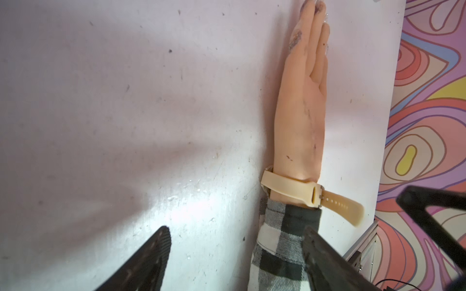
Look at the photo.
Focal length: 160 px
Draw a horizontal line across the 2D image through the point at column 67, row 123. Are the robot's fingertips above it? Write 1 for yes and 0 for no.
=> 0
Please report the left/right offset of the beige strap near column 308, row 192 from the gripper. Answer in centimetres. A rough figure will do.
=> right 7
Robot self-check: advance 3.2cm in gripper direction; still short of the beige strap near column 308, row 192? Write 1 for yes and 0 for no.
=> 1
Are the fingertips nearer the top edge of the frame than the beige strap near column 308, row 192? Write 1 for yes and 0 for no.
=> 0
